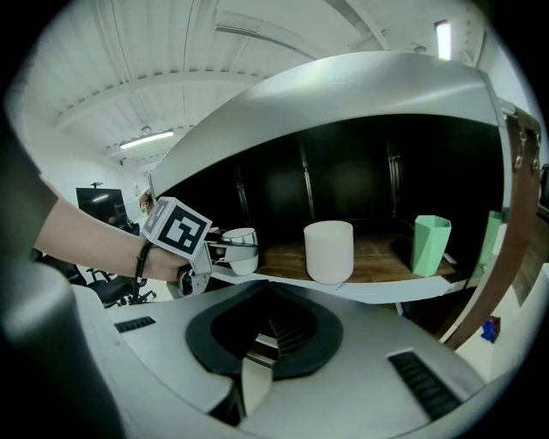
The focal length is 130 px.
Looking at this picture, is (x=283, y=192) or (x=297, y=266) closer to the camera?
(x=297, y=266)

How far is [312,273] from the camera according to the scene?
213mm

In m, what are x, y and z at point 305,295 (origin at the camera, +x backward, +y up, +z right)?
(-0.081, -0.054, 0.023)

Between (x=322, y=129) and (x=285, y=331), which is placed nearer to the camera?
(x=285, y=331)

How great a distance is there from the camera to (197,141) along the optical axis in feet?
0.558

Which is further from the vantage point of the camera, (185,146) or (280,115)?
(185,146)

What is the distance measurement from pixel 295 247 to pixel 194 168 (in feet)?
1.019

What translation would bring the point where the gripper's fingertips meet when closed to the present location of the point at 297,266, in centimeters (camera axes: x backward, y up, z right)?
(-16.7, -5.2, 6.0)

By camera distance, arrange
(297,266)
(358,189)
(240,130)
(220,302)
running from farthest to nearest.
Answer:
(358,189)
(297,266)
(240,130)
(220,302)

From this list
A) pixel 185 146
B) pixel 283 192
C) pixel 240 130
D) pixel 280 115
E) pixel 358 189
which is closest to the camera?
pixel 280 115

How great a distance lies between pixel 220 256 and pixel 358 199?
0.534 m

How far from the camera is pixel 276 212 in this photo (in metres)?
0.647

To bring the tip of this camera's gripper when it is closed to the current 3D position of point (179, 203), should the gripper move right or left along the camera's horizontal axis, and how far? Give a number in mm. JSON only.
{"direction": "left", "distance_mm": 115}

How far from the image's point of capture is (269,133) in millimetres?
126

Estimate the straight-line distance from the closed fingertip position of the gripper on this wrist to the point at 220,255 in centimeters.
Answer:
12.8

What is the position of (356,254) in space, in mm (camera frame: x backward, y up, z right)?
(-260, -81, 190)

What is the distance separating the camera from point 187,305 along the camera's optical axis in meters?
0.060

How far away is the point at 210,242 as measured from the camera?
187 mm

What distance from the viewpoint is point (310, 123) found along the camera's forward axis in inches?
4.23

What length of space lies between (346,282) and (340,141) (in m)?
0.506

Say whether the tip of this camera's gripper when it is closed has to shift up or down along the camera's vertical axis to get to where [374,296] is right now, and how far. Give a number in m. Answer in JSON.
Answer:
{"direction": "down", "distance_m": 0.073}

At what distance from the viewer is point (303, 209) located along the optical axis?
58.5 centimetres

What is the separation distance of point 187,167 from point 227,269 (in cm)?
25.4

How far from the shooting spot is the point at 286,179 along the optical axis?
1.905 ft

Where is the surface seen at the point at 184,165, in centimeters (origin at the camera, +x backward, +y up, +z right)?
(-20.0, 9.7, -16.4)

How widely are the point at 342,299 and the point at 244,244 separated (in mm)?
192

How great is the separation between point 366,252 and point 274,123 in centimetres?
31.0
